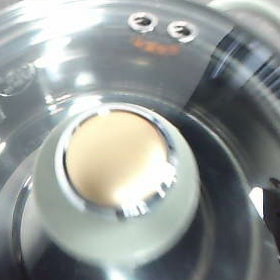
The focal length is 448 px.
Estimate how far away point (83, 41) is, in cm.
26.5
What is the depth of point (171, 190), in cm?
17.9
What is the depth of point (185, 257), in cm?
30.2
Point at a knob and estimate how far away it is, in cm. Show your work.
Position in the image: (116, 178)
Opposite edges: (79, 193), (158, 130)
Span in pixels = √((158 − 79)² + (193 − 130)²) = 101 px
Real span ≈ 3.8 cm
Distance = focal length × real span / span in pixels = 448 × 3.8 / 101 = 16.9 cm
